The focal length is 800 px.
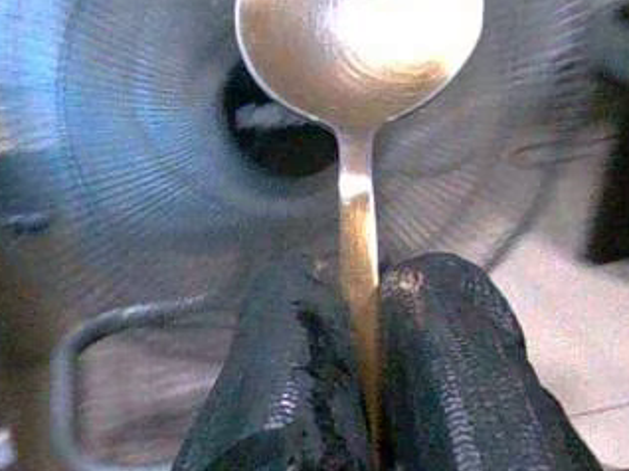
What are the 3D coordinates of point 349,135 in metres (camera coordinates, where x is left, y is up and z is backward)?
(-0.005, 0.016, -0.124)

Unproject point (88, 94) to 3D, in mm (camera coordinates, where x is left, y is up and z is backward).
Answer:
(136, 85, -474)

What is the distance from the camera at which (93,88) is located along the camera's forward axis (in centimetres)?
47.3

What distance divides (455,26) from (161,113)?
379 mm

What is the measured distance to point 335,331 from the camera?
77 mm

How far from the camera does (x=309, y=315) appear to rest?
0.079 metres

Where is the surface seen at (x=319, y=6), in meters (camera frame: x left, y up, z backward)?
(-0.001, 0.037, -0.130)

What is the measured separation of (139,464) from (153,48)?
0.316m

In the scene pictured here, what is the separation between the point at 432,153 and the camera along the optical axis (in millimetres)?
519

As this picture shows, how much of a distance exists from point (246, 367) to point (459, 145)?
46.5 cm

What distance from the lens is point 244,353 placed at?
0.243 feet

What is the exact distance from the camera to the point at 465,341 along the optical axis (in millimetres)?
75

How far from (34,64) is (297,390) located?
1.462ft

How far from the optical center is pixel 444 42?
12.6 centimetres

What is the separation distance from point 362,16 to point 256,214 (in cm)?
40.0

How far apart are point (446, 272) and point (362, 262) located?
0.013m

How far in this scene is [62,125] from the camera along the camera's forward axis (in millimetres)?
479

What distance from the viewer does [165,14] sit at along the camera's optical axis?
463 millimetres
